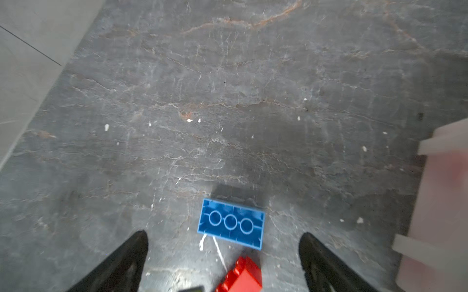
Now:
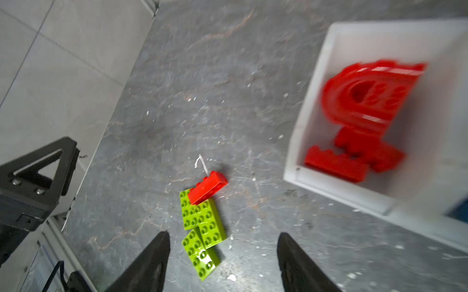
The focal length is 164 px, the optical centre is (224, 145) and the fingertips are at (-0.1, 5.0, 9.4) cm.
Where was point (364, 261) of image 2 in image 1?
out of view
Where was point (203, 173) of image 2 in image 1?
[217, 264]
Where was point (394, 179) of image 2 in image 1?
out of view
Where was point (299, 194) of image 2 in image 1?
out of view
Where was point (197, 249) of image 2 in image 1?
out of view
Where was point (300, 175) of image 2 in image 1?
out of view
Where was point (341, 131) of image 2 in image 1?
out of view
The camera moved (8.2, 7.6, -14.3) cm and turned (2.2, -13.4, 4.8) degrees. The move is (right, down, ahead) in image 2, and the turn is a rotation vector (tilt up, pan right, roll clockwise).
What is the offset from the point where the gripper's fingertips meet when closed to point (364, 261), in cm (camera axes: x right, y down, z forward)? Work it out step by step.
In image 1: out of view, so can't triangulate
Depth ≈ 19.3 cm
Right of the camera ≈ 16.6 cm
Down from the camera ≈ 12.8 cm
From the fingertips = (right, down, depth) - fingertips = (16.6, 12.8, 19.3) - (-0.1, 5.0, 9.4) = (16.7, 7.8, 9.9) cm
Between the fingers? no
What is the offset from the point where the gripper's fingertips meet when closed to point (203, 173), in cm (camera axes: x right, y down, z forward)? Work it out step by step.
In image 1: (217, 264)
Lens distortion: small
Without the rotation = (217, 264) rotated by (-2.2, 13.4, -4.8) degrees = (267, 276)
Disparity in y = 276 - 173 = 103 px
Pixels from centre = 276 - 145 = 131 px
Depth = (focal length · move down - pixels from centre · move ahead) / disparity = (164 · 7.6 - 131 · (-14.3)) / 103 = (1246.4 - (-1873.3)) / 103 = 3119.7 / 103 = 30.3 cm
Right of the camera ≈ -3.9 cm
Down from the camera ≈ 4.9 cm
From the fingertips = (right, down, depth) - fingertips = (-3.9, 4.9, 30.3) - (-0.1, 5.0, 9.4) = (-3.8, -0.1, 20.9) cm
Between the fingers? no
